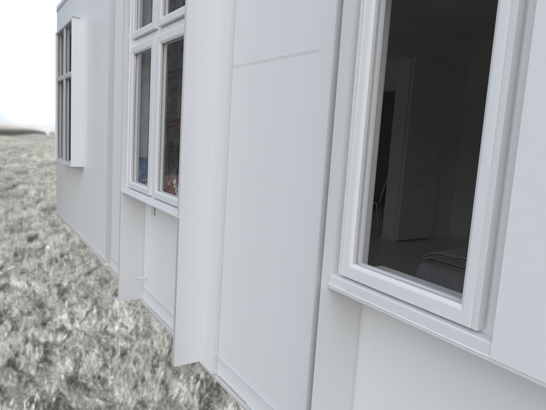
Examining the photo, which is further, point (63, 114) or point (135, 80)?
point (63, 114)

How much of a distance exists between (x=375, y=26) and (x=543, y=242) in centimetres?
72

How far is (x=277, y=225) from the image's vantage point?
1941 millimetres

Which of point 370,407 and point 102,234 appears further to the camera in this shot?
point 102,234

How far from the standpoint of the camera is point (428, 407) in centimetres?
132

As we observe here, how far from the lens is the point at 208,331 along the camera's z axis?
8.06 feet

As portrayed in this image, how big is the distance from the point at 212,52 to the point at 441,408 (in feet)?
6.05

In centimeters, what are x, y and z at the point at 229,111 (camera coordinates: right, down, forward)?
(-21, -44, 226)

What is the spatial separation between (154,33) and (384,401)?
92.6 inches

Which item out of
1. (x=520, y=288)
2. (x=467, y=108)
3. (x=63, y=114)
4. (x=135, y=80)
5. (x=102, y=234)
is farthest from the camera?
(x=467, y=108)

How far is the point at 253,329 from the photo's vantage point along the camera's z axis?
213 cm

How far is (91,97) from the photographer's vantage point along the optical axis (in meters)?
4.72

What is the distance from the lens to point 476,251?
3.39ft

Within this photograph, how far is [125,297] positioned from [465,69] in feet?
17.7

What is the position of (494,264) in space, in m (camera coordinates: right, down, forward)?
(0.48, 0.13, 1.02)

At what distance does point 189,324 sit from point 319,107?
1.40 metres

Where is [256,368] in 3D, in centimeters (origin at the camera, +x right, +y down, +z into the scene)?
(-7, 74, 211)

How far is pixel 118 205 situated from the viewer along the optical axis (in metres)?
3.97

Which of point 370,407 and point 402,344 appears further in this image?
point 370,407

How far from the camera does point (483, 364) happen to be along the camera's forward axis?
1.17 meters

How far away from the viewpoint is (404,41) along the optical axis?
18.8 feet

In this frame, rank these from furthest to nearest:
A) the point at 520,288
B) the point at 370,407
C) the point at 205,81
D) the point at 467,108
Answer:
the point at 467,108
the point at 205,81
the point at 370,407
the point at 520,288

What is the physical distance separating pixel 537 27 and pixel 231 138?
1.54 m
